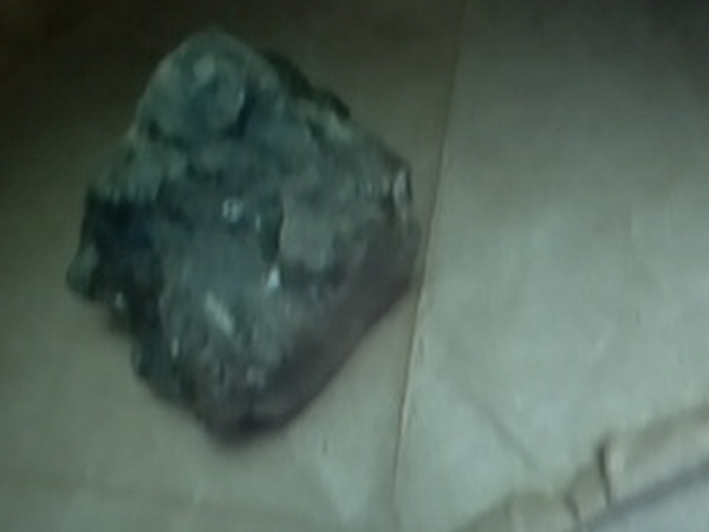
Q1. I'm checking: the point at 292,9 further than 190 millimetres from the camera? (yes/no)
A1. No.

Q2. Find the depth of the point at 482,108. Roughly is fine. Spell it out.
A2. One hundred six millimetres.

Q3. Give me the range from the camera to the point at 346,164. Roughly is fine. Spell it out.
A3. Eighty-five millimetres.

